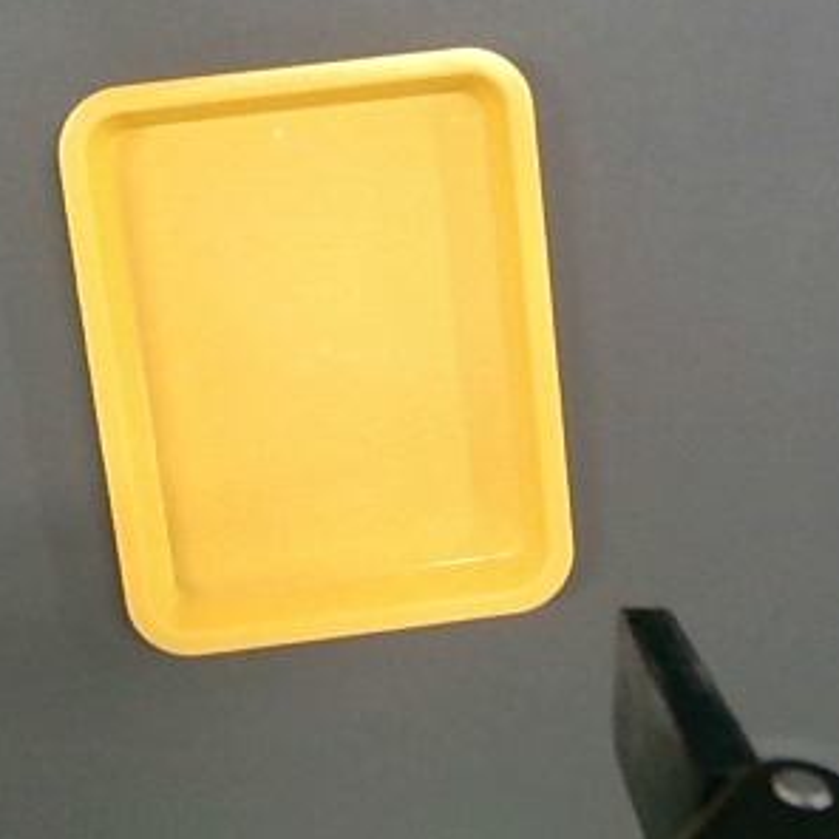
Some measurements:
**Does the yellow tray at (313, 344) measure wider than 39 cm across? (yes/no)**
no

